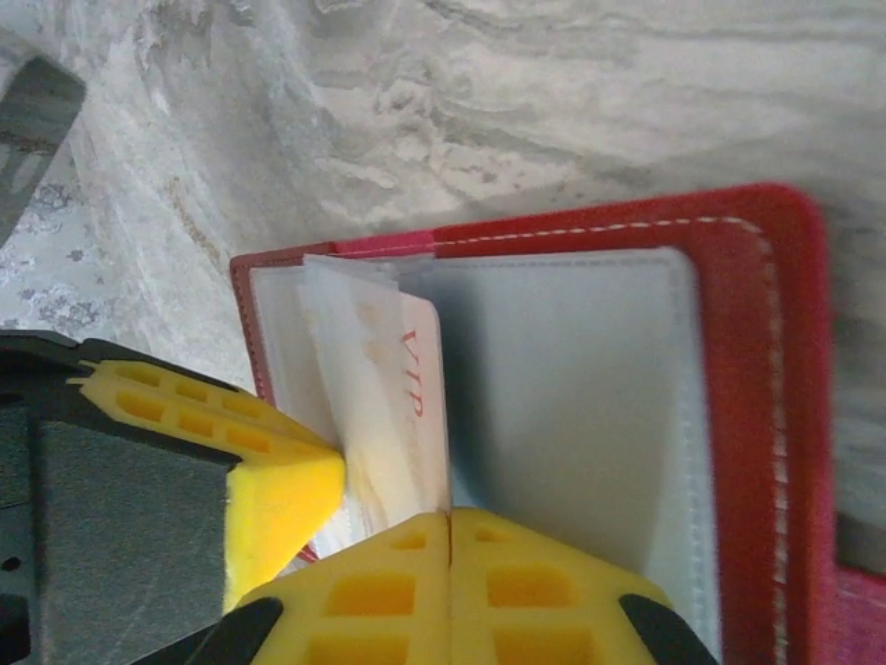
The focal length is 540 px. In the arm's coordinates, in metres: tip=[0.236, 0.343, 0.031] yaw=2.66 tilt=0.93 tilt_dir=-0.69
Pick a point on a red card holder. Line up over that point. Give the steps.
Red card holder: pixel (752, 238)
Spot straight below the gripper: (488, 519)
Error right in the picture ~ 0.038 m
Error up in the picture ~ 0.053 m
Picture right, in the arm's axes = (cos(yaw), sin(yaw)) = (cos(2.66), sin(2.66)) = (-0.886, 0.463)
Picture up, in the arm's axes = (-sin(yaw), cos(yaw)) = (-0.463, -0.886)
Move = error right * picture right + error up * picture up = 0.038 * (-0.886, 0.463) + 0.053 * (-0.463, -0.886) = (-0.058, -0.029) m
New position = tip + move = (0.236, 0.343) + (-0.058, -0.029) = (0.178, 0.314) m
Length of the move = sqrt((-0.058)**2 + (-0.029)**2) = 0.065 m
Lined up before the move (within 0.02 m)? 0.065 >= 0.02, so no
